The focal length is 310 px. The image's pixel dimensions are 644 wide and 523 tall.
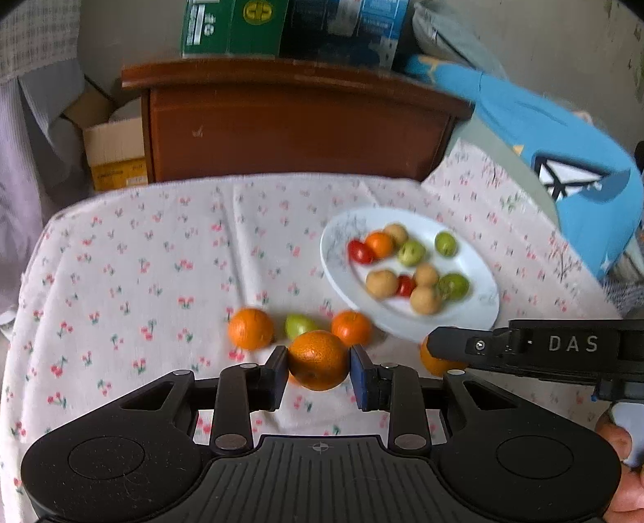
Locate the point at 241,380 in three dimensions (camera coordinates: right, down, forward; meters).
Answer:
(-0.026, 0.038, 0.091)

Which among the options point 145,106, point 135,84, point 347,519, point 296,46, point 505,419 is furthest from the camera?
point 296,46

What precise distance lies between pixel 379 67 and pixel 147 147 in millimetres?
453

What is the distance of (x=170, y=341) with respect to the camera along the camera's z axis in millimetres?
211

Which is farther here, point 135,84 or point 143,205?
point 143,205

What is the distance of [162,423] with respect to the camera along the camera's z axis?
61 mm

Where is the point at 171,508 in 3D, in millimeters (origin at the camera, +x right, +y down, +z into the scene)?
(-27, 43, 36)

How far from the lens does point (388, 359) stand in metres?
0.237

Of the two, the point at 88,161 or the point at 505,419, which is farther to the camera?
the point at 88,161

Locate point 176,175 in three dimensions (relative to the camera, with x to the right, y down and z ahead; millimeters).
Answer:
(-196, -119, 370)

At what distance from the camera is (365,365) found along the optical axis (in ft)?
0.371

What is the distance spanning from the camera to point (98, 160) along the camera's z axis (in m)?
0.406

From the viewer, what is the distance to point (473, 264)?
340 mm

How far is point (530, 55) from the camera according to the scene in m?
0.695

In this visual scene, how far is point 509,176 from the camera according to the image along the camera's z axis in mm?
358

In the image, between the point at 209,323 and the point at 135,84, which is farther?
the point at 135,84

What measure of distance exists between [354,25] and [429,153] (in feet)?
0.995

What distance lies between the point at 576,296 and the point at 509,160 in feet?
0.674

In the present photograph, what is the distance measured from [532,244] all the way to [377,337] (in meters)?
0.257

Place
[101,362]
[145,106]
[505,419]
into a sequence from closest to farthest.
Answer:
[505,419] → [101,362] → [145,106]

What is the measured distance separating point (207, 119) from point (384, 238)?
259 mm

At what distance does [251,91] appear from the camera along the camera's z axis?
0.324m

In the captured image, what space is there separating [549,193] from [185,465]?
421 mm
